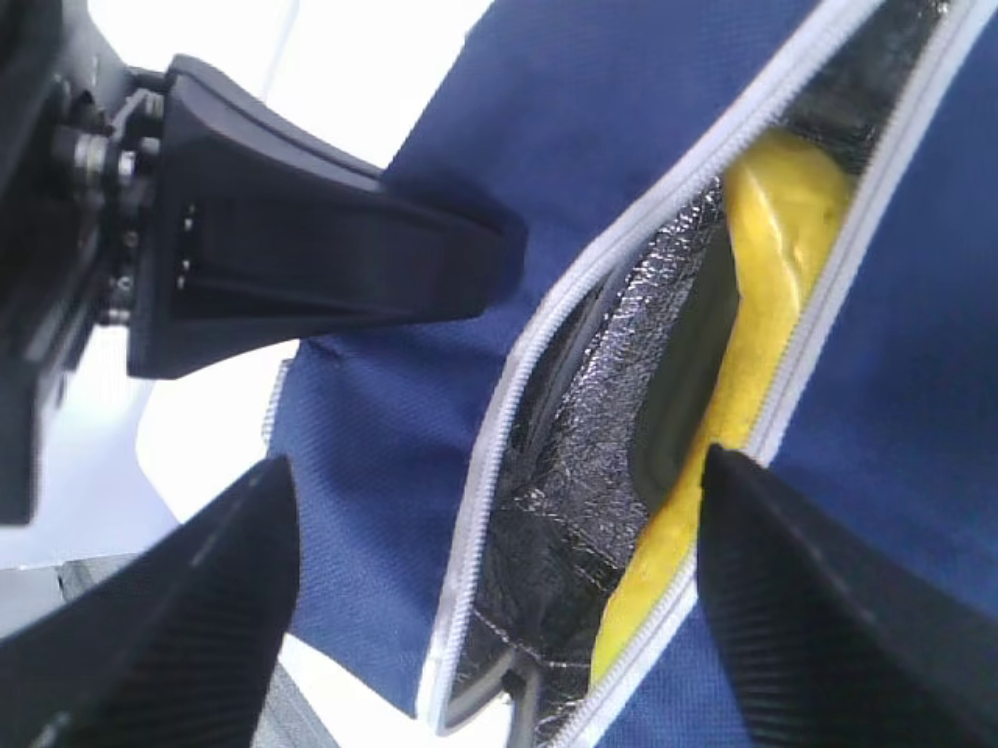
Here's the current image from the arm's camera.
How far does the slit at pixel (x=499, y=610) sit from the gripper fingertips? In millimetres, please.

183 mm

